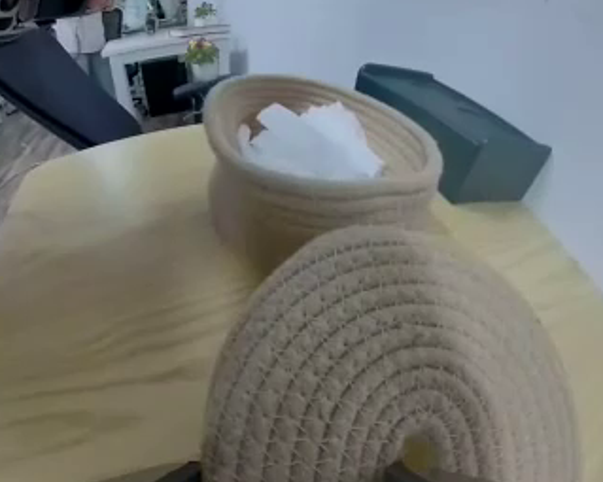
(1) Do you have the lid in sight?
Solution: yes
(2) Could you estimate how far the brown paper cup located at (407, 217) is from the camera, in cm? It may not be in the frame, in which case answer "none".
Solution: none
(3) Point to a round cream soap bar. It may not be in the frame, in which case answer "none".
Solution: none
